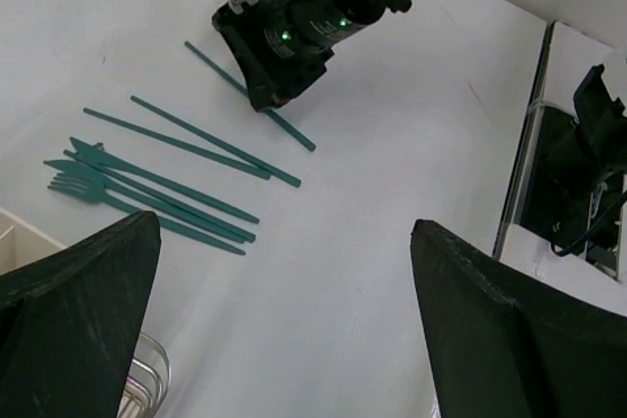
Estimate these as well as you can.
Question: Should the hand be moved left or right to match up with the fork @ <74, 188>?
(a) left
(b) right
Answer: (a)

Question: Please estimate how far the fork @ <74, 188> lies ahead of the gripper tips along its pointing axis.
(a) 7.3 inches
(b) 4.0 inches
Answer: (a)

